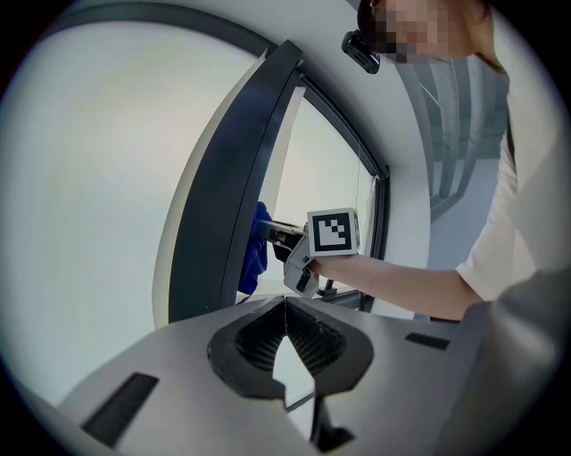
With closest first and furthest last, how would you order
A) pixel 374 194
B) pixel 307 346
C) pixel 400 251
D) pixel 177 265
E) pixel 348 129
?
pixel 307 346
pixel 177 265
pixel 348 129
pixel 400 251
pixel 374 194

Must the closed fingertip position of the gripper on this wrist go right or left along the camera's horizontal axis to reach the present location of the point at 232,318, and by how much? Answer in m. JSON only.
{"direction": "left", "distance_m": 0.037}

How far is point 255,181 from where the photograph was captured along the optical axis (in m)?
0.241

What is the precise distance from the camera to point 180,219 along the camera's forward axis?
15.0cm

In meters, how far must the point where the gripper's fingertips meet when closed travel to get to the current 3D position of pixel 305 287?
0.117

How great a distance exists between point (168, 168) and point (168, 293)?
0.726 feet

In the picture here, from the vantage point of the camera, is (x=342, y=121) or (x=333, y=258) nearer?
(x=333, y=258)

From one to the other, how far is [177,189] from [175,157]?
7.4 cm

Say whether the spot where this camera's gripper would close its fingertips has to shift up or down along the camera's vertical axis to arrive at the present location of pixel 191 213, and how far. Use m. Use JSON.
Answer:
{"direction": "up", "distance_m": 0.075}

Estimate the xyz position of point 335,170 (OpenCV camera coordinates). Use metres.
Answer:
(0.212, -0.251, 0.528)

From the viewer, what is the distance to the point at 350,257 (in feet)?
0.602

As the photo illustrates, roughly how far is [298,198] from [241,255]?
26.2cm

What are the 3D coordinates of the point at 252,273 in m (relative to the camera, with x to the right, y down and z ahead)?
(-0.067, 0.091, 0.262)

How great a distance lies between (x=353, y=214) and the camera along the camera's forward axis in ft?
0.558

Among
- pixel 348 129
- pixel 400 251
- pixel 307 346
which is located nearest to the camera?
pixel 307 346

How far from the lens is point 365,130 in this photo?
0.570 meters

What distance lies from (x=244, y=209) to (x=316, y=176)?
1.089ft

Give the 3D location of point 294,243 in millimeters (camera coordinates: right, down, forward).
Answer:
(15, 23, 213)

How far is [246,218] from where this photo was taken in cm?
23.4

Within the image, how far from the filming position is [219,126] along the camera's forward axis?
16.9cm

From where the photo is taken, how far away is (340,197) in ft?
1.832

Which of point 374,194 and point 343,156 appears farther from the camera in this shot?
point 374,194

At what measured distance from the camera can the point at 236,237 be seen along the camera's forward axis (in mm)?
225

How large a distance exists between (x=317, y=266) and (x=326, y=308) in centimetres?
13.4

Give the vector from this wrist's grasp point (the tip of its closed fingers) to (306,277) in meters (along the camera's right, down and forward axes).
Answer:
(0.027, 0.026, 0.103)

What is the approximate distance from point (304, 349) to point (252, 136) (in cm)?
28.6

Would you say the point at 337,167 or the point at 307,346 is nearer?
the point at 307,346
